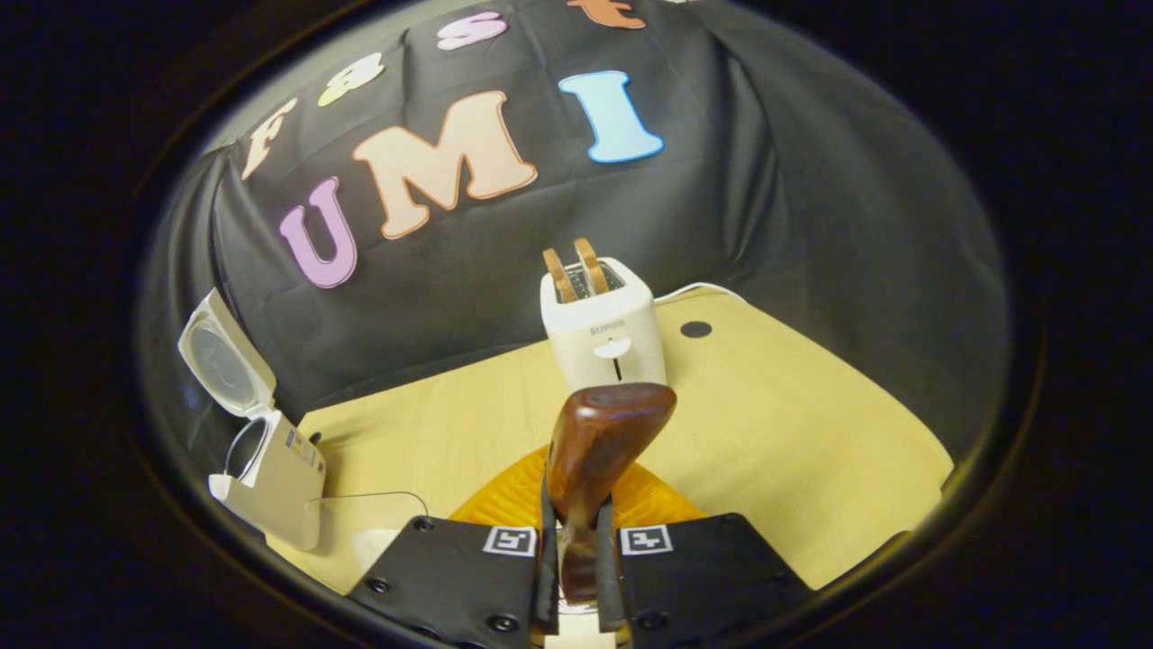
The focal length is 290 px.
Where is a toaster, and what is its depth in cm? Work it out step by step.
Location: (603, 324)
Edges: (549, 336), (654, 316)
Size in pixels = √((654 - 549)² + (336 - 316)²) = 107 px
Real size ≈ 11.4 cm
Depth = focal length × real size / size in pixels = 290 × 11.4 / 107 = 30.9 cm
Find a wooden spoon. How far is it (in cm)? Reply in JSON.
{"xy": [599, 433], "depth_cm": 7.0}
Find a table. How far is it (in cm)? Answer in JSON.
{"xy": [793, 433], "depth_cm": 24.6}
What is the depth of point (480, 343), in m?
0.704
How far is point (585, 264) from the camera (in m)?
0.368
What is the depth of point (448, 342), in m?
0.690
